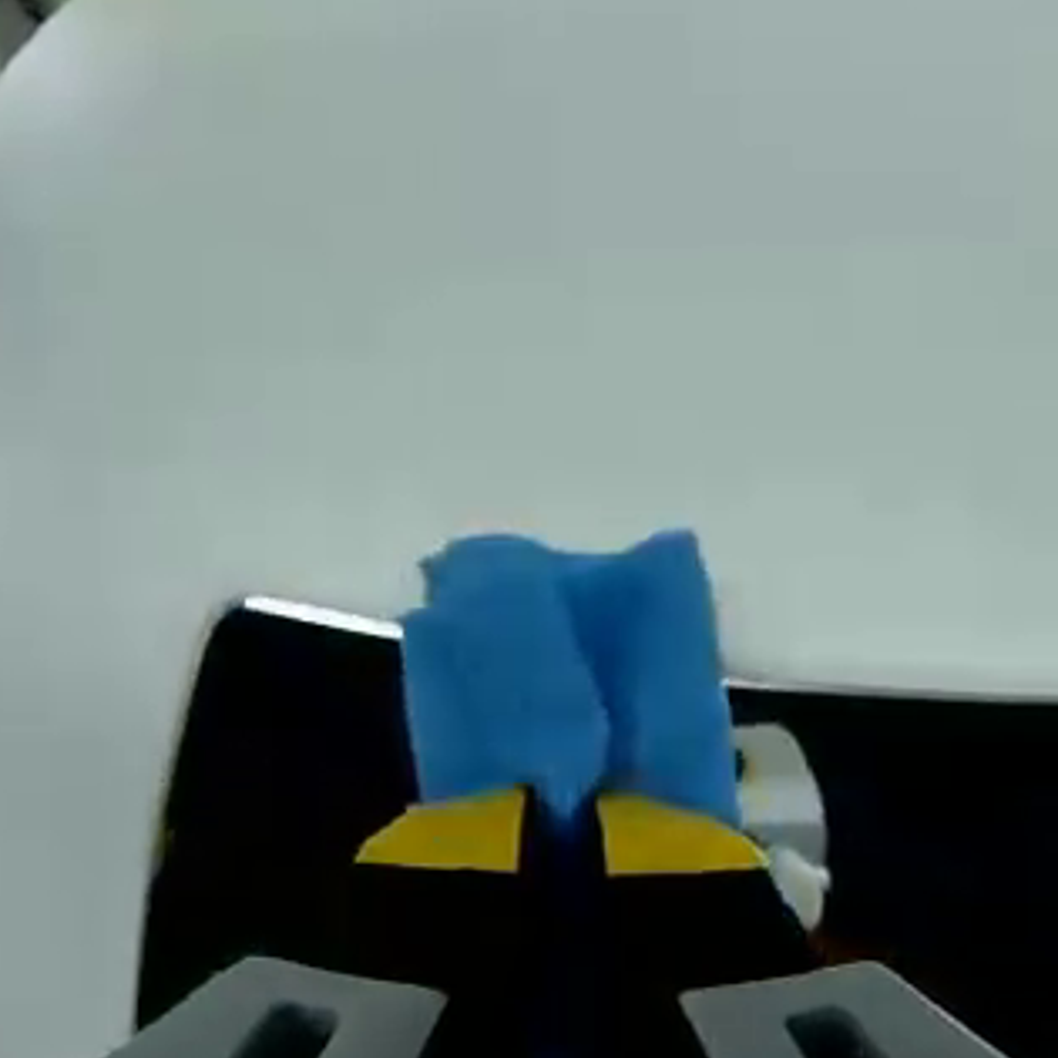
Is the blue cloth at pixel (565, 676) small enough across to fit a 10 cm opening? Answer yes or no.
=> Yes.
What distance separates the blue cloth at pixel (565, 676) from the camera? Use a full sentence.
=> The range from the camera to the blue cloth at pixel (565, 676) is 4.4 in.
